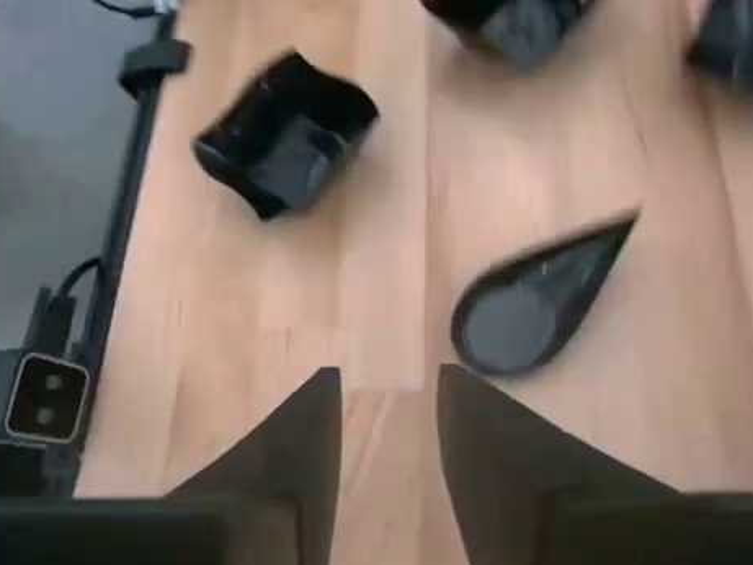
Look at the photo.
Q: What's the actual width across the square black dish near (293, 128)? [mm] Answer in JSON.
A: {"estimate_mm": 84}
